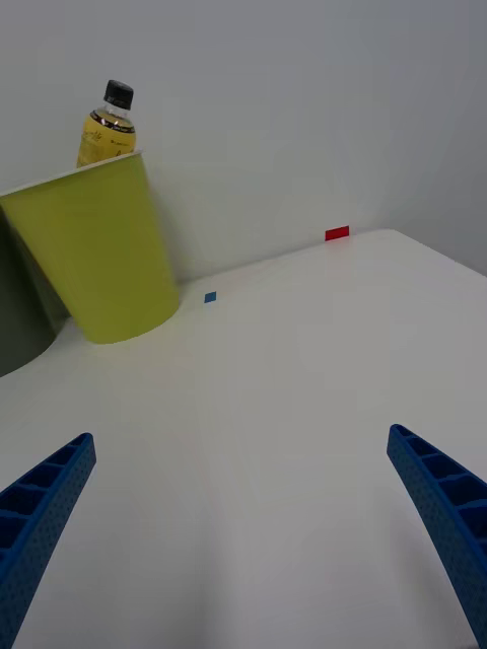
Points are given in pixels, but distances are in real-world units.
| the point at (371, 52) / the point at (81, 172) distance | 18.0 inches. |
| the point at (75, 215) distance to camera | 18.8 inches. |
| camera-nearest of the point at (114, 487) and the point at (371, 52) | The point at (114, 487). |
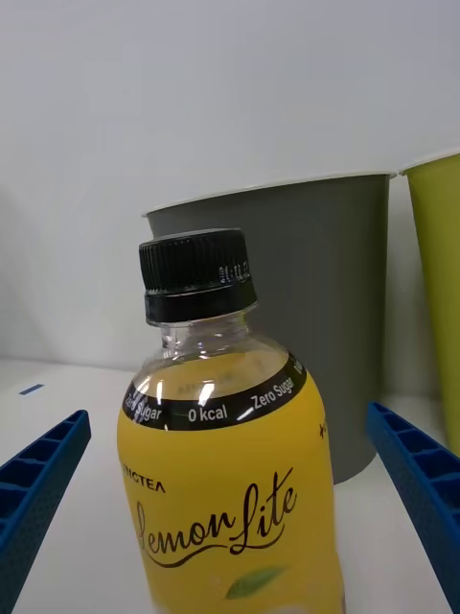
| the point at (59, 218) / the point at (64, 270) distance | 3.4 inches. |
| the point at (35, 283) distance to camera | 26.9 inches. |
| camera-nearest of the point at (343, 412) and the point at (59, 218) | The point at (343, 412). |
